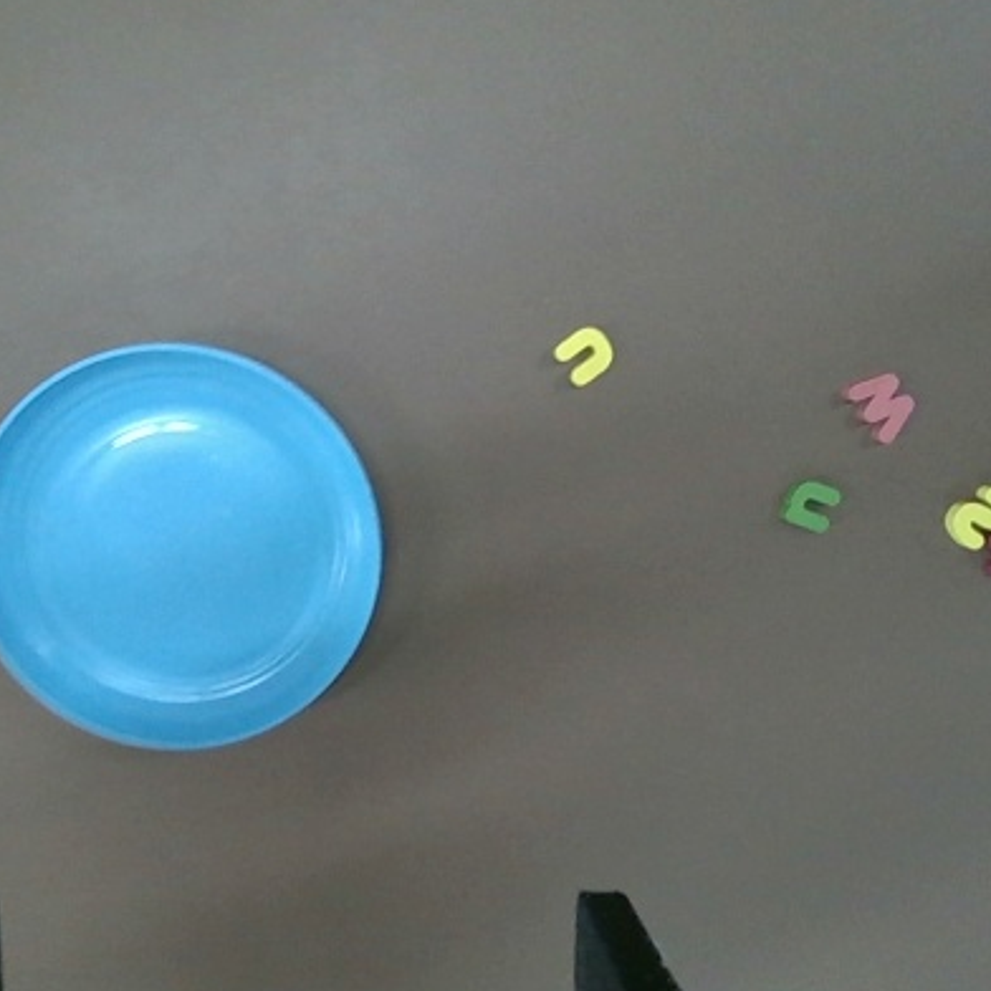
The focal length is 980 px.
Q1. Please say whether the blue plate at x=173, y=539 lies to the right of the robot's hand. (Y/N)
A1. N.

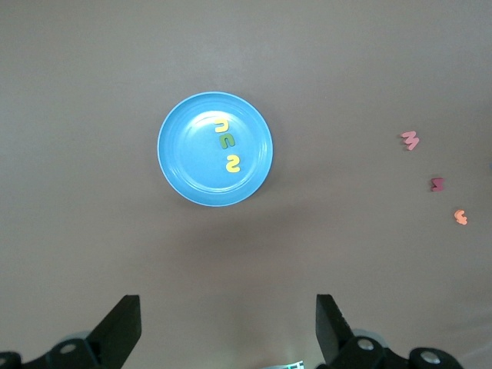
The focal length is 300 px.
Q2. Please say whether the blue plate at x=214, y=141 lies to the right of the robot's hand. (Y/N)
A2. N.

